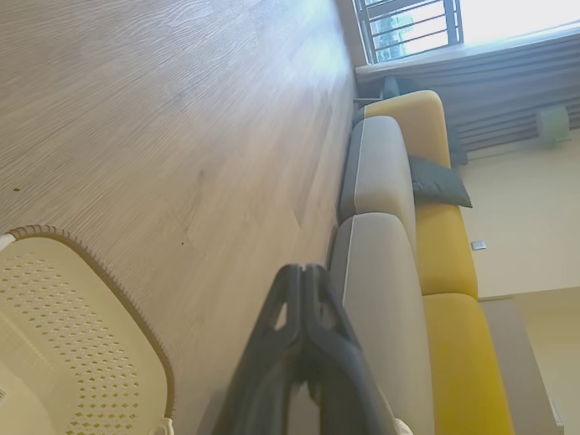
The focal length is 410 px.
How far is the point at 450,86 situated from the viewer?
12.115ft

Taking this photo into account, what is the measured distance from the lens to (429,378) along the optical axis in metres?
1.56

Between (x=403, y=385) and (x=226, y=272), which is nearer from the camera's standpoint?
(x=226, y=272)

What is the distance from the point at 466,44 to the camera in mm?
3761

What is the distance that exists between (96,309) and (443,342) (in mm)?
1848

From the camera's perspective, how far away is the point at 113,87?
30.00 inches

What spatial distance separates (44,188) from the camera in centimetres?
59.3

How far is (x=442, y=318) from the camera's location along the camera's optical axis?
2075 mm

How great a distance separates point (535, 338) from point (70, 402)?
2.80 metres

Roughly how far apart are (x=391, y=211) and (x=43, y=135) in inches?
67.47

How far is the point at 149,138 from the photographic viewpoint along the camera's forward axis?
0.83 metres

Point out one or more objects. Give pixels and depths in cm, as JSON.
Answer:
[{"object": "basket", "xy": [56, 306], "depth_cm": 47.6}, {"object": "seat", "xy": [379, 290], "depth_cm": 153.3}]

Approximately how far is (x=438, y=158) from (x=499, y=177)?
77.3 cm

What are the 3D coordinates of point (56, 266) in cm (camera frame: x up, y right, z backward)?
(-5.1, -24.4, -43.7)

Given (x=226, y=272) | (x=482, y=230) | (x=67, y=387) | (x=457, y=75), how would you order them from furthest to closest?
(x=457, y=75), (x=482, y=230), (x=226, y=272), (x=67, y=387)

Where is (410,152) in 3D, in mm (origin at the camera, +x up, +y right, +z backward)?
(508, 929, -3140)

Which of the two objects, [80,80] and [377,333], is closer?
[80,80]

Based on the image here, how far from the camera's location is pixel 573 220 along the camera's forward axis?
281.5 centimetres
